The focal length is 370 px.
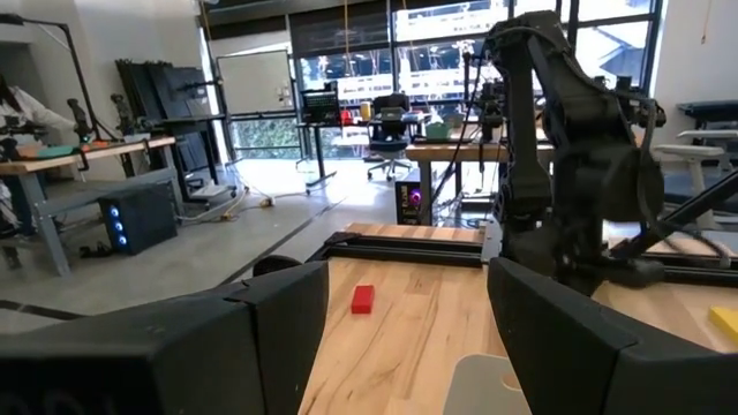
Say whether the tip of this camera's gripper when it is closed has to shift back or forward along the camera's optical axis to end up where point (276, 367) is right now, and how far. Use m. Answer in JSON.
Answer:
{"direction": "back", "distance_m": 0.041}

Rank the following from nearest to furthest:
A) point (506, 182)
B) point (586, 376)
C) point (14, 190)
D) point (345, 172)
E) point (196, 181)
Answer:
point (586, 376), point (506, 182), point (14, 190), point (196, 181), point (345, 172)

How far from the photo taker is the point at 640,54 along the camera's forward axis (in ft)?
12.426

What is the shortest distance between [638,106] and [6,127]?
386.5 cm

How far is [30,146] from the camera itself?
2732mm

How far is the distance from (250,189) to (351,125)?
1.454m

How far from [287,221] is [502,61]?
3.090 meters

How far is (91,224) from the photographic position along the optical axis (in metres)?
3.176

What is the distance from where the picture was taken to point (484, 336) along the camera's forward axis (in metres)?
0.498

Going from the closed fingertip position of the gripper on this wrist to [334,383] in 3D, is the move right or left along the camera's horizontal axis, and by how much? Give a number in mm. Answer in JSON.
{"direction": "left", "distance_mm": 54}

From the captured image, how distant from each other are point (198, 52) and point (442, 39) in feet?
10.928

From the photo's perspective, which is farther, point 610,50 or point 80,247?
point 610,50

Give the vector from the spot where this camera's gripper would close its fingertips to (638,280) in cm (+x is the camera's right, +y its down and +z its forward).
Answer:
(26.6, 5.4, 27.6)

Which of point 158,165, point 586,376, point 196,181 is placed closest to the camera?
point 586,376

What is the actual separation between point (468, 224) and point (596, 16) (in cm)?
297.3

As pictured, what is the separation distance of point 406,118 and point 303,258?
194.6cm

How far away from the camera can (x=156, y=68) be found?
400.1 centimetres

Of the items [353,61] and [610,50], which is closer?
[610,50]

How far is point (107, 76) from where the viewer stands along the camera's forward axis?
406.0cm

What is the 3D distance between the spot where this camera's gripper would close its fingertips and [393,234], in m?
0.733

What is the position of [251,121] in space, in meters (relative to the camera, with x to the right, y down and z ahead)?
(-1.716, -1.270, 5.288)

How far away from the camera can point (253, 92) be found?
5.156 metres

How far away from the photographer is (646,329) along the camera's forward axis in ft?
0.211

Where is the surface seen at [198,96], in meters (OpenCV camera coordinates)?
(-1.983, -1.310, 4.231)

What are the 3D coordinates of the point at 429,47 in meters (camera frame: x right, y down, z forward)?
(0.654, -1.885, 4.296)

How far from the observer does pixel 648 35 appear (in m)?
3.723

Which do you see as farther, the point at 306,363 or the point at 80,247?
the point at 80,247
